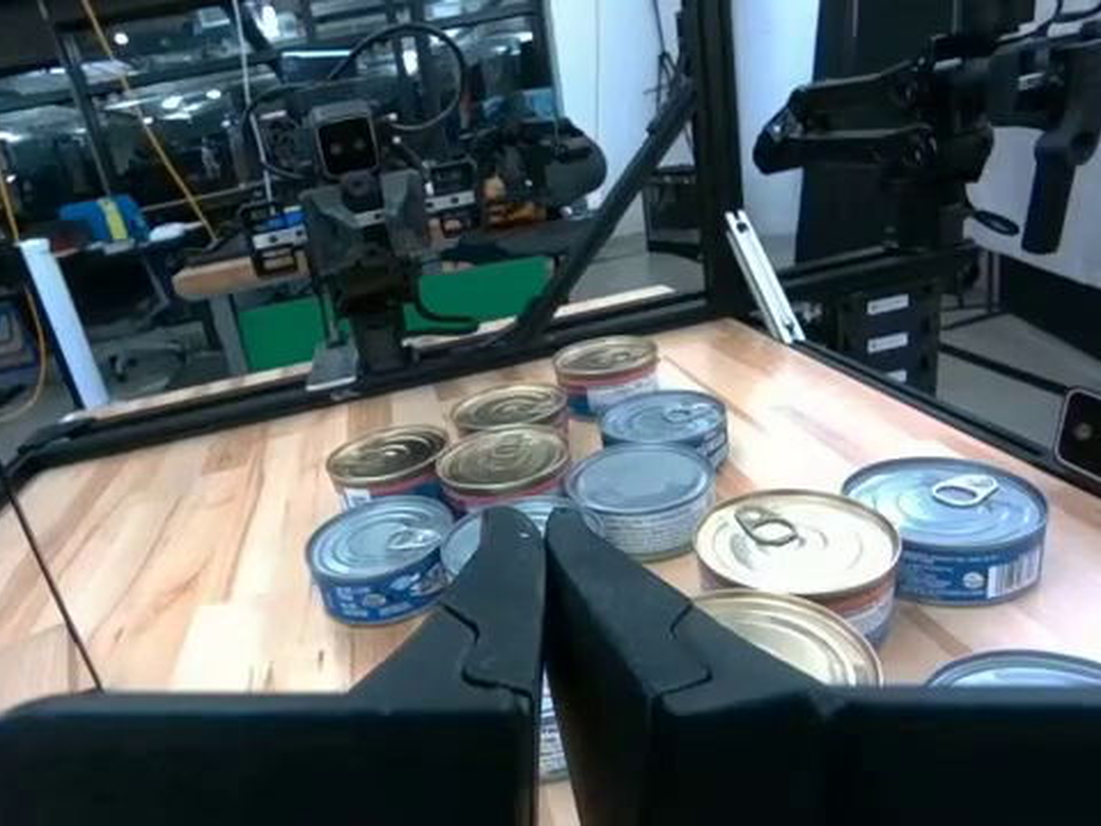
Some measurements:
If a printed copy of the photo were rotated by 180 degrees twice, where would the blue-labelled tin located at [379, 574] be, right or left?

left

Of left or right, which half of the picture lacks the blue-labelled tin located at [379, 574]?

right

